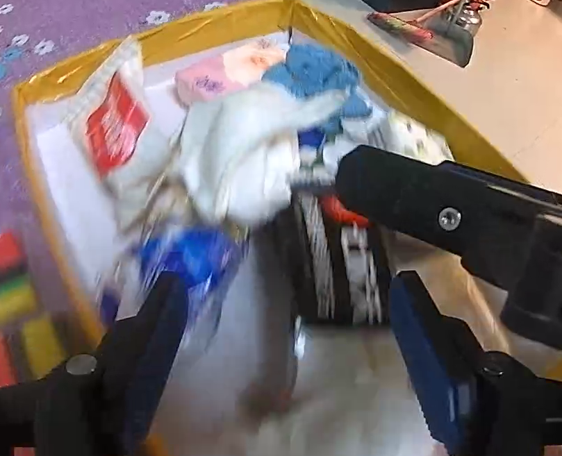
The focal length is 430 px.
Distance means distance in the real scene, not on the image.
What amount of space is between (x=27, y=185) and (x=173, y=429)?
0.545ft

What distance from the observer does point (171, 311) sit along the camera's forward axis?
10.8 cm

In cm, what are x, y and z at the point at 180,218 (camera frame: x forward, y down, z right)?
(19.2, -0.4, -4.6)

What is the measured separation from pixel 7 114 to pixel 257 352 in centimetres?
23.9

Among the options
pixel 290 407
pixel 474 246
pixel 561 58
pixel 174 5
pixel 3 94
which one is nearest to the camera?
pixel 474 246

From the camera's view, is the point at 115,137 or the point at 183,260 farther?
the point at 115,137

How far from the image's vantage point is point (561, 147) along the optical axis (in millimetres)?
1612

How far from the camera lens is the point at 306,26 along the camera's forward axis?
304 millimetres

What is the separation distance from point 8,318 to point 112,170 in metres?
0.091

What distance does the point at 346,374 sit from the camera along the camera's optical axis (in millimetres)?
156

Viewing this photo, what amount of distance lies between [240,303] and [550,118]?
206.9 cm

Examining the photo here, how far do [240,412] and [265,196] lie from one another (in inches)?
3.90

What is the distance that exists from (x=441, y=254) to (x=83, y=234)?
7.56 inches

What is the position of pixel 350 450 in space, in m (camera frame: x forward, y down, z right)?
(0.140, 0.083, 0.025)

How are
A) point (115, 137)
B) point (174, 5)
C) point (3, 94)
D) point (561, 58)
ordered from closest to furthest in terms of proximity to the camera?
point (115, 137) < point (3, 94) < point (174, 5) < point (561, 58)

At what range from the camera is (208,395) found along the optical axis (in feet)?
0.603

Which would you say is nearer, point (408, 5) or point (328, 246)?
point (328, 246)

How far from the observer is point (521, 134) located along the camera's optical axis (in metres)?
1.593

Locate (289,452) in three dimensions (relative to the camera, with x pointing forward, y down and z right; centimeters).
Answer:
(13.9, 8.1, 0.3)

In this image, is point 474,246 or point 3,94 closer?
point 474,246

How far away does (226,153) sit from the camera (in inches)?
6.93

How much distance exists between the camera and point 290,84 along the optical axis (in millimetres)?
220

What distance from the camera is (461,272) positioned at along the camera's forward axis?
0.210 m
